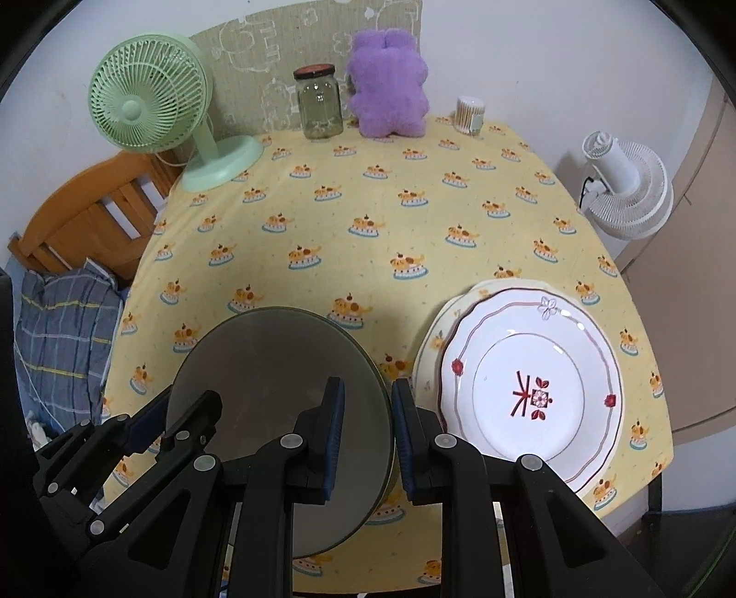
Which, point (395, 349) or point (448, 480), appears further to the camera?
point (395, 349)

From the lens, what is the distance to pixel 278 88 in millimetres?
405

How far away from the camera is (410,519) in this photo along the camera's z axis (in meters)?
0.185

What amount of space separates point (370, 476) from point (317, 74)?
518 mm

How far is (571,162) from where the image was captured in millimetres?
574

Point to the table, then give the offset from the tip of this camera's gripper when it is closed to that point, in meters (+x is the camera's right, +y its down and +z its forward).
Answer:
(368, 221), offset (0.002, -0.151, 0.205)

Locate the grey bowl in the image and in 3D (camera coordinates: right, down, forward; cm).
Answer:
(276, 382), at (-5.1, 3.8, 15.2)

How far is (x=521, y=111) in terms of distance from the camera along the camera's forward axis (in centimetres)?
46.1

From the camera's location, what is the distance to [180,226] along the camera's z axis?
36.0 cm

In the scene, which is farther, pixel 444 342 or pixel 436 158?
pixel 436 158

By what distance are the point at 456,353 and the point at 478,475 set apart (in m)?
0.141

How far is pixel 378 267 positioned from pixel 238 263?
0.555 ft

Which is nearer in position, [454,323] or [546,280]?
[454,323]

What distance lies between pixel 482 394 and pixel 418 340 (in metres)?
0.080

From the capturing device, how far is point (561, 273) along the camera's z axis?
0.945 feet

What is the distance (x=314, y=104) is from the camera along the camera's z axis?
0.375 metres

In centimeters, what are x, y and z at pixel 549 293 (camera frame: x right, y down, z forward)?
(16.5, -1.9, 21.7)

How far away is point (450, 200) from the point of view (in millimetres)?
349

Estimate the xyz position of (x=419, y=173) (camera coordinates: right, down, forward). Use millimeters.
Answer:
(79, -211, 379)
